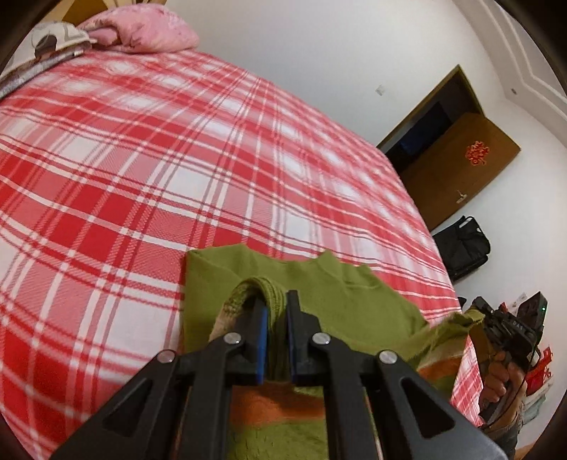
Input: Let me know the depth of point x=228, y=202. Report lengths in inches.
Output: approximately 9.7 inches
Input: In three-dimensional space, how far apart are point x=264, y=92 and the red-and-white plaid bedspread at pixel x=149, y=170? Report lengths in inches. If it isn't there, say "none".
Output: approximately 24.7 inches
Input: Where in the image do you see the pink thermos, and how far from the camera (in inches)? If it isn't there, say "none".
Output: none
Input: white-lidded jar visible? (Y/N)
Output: N
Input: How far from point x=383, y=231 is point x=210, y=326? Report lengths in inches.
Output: approximately 17.3 inches
